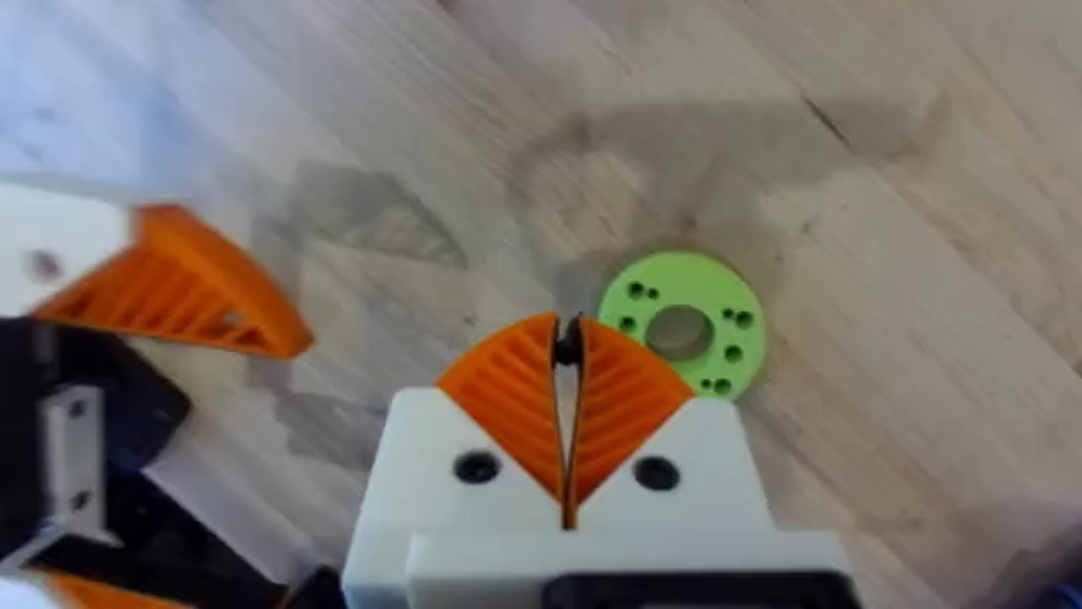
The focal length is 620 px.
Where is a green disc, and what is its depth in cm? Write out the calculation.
Location: (682, 305)
Edges: (628, 267), (760, 365)
Size in pixels = sqrt((760 - 628)^2 + (365 - 267)^2) = 164 px
Real size ≈ 8.6 cm
Distance = focal length * real size / size in pixels = 620 * 8.6 / 164 = 32.5 cm
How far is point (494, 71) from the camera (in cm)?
32.0
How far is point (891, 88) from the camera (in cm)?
30.2
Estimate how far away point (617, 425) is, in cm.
13.2
